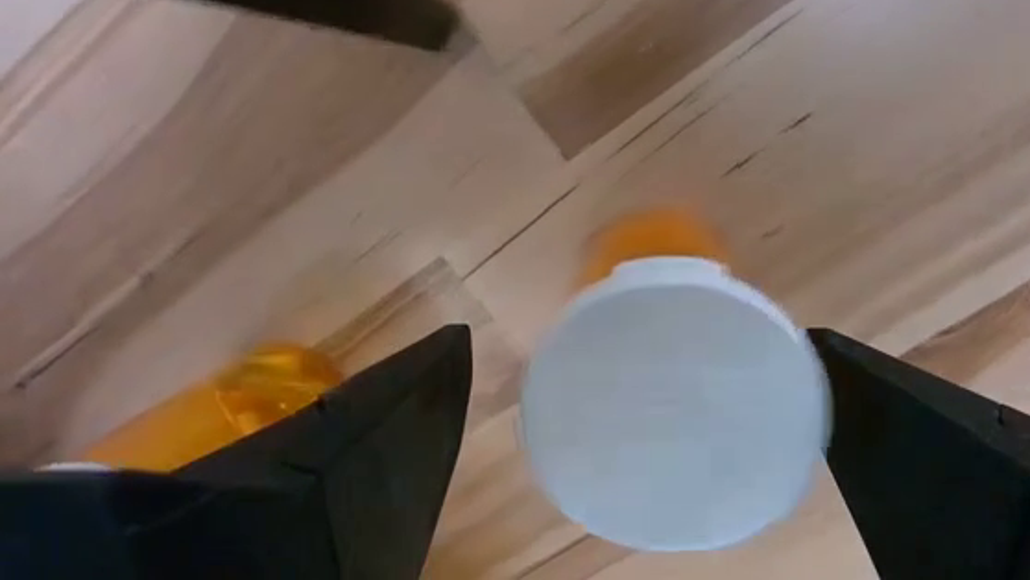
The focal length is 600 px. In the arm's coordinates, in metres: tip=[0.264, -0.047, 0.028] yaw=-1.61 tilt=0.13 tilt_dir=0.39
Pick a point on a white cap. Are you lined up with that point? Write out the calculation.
White cap: pixel (669, 399)
Where the gripper would land: (649, 357)
Gap right in the picture ~ 0.002 m
Gap up in the picture ~ 0.001 m
Picture right, in the arm's axes = (cos(yaw), sin(yaw)) = (cos(-1.61), sin(-1.61)) = (-0.039, -0.999)
Picture up, in the arm's axes = (-sin(yaw), cos(yaw)) = (0.999, -0.039)
Move = gap right * picture right + gap up * picture up = 0.002 * (-0.039, -0.999) + 0.001 * (0.999, -0.039) = (0.001, -0.002) m
Target = tip + move = (0.264, -0.047) + (0.001, -0.002) = (0.265, -0.049) m
Length of the move = sqrt(0.001**2 + (-0.002)**2) = 0.002 m
Lined up (within 0.02 m)? 0.002 < 0.02, so yes
